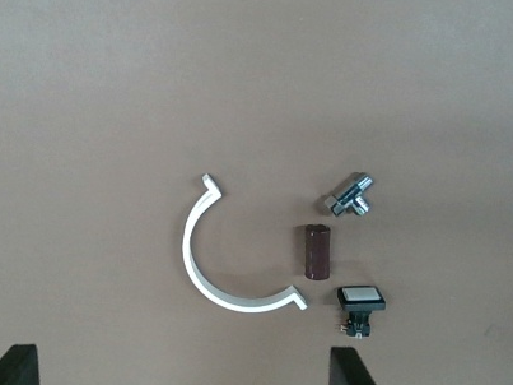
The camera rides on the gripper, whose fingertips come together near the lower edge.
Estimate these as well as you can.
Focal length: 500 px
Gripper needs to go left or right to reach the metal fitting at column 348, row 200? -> right
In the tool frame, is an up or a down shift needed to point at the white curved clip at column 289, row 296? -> down
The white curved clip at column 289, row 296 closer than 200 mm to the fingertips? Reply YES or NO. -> NO
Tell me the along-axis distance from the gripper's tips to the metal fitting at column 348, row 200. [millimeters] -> 406 mm
